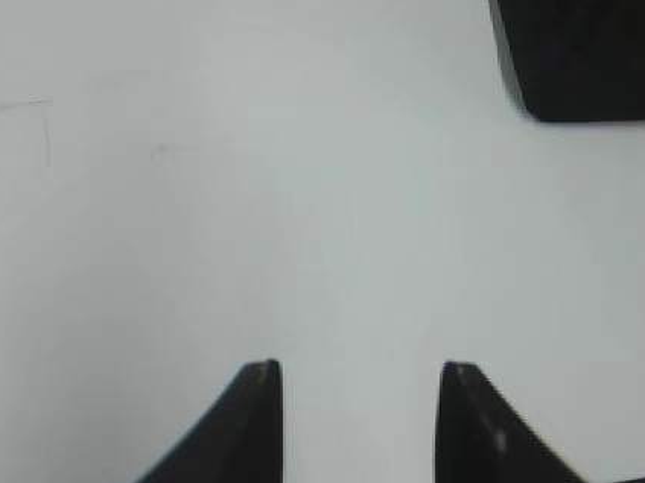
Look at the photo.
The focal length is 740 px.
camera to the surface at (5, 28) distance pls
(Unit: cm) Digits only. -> 38.9
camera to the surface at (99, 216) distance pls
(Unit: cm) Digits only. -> 35.5
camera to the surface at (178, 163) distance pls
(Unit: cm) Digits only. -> 36.6
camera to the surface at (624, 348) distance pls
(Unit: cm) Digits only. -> 34.1
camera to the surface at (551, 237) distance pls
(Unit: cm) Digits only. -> 35.9
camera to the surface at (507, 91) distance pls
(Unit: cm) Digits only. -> 38.8
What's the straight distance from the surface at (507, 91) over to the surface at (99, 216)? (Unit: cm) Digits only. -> 21.5
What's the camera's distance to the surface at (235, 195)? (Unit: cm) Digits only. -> 36.1
